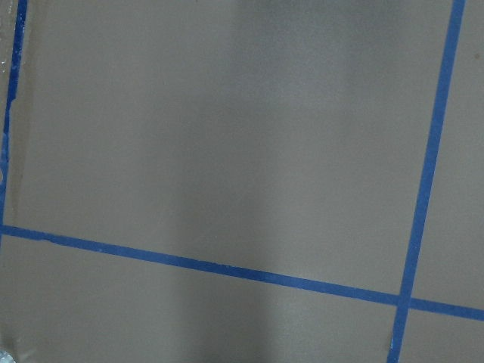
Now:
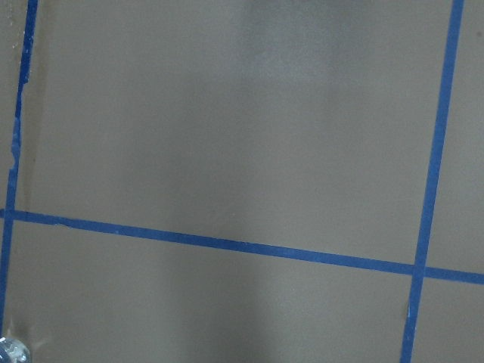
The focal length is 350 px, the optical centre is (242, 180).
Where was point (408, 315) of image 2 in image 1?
[391, 347]
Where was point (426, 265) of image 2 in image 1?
[412, 296]
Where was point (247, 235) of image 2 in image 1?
[229, 258]
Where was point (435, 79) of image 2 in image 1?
[427, 104]
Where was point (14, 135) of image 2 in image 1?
[3, 151]
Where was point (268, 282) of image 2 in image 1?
[249, 306]
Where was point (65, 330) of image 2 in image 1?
[50, 343]
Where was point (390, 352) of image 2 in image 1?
out of view
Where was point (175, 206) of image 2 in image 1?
[158, 226]
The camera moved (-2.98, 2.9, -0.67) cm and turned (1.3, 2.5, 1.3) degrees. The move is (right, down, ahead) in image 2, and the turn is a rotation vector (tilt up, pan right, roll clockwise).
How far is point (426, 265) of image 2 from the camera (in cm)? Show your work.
Same point in image 1: (412, 296)
Lens distortion: small
With the camera's turn undone = (412, 296) rotated by (-1.3, -2.5, -1.3) degrees = (397, 299)
Disparity in y = 299 - 265 = 34 px
Pixels from centre = 299 - 180 = 119 px
Depth = (focal length · move down - pixels from centre · move ahead) / disparity = (350 · 2.9 - 119 · (-0.67)) / 34 = (1015 - (-79.73)) / 34 = 1094.73 / 34 = 32.2 cm
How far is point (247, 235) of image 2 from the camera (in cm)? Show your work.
Same point in image 1: (229, 258)
Lens distortion: small
With the camera's turn undone = (229, 258) rotated by (-1.3, -2.5, -1.3) degrees = (215, 267)
Disparity in x = 215 - 247 = -32 px
Pixels from centre = 215 - 242 = -27 px
Depth = (focal length · move right - pixels from centre · move ahead) / disparity = (350 · (-2.98) - (-27) · (-0.67)) / (-32) = (-1043 - 18.09) / (-32) = -1061.09 / (-32) = 33.2 cm
